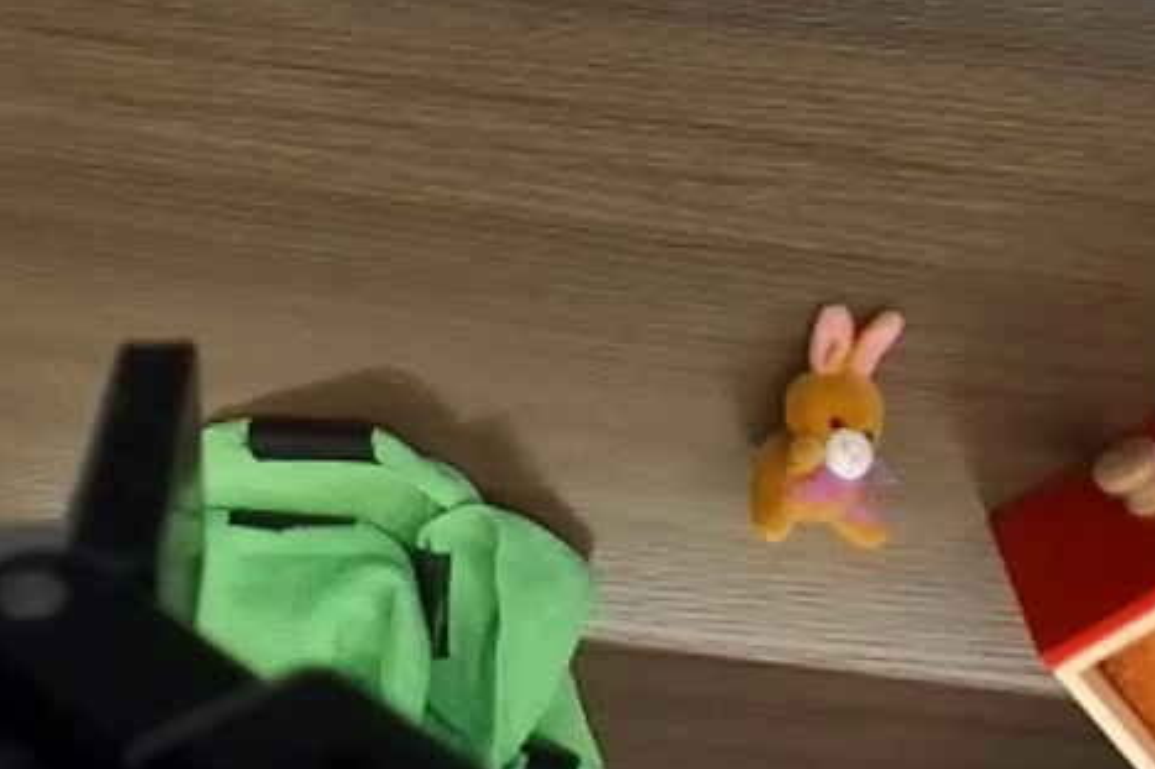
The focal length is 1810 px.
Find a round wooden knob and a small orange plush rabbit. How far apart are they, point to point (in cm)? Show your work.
Round wooden knob: pixel (1133, 456), depth ≈ 69.6 cm
Small orange plush rabbit: pixel (814, 461), depth ≈ 68.2 cm
Offset in the image plane ≈ 12.5 cm
Depth offset = 69.6 - 68.2 = 1.4 cm
Distance = √(offset in the image plane² + depth offset²) = √(12.5² + 1.4²) = 12.6 cm
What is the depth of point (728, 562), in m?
0.747
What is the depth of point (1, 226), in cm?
70.9
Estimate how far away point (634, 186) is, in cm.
67.8
